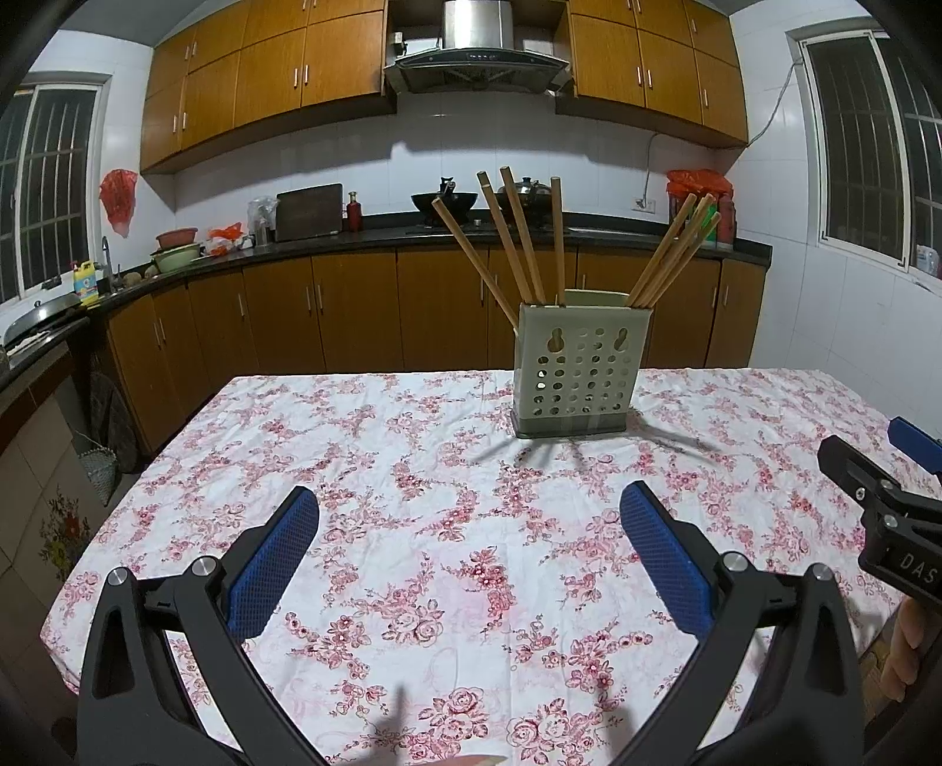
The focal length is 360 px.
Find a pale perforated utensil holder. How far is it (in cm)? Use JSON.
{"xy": [577, 357], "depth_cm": 34.5}
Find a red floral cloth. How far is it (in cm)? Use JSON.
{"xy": [469, 599], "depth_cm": 21.1}
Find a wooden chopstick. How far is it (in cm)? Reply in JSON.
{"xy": [524, 293], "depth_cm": 30.9}
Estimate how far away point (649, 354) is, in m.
1.64
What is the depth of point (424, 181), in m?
1.77
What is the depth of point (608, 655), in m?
0.16
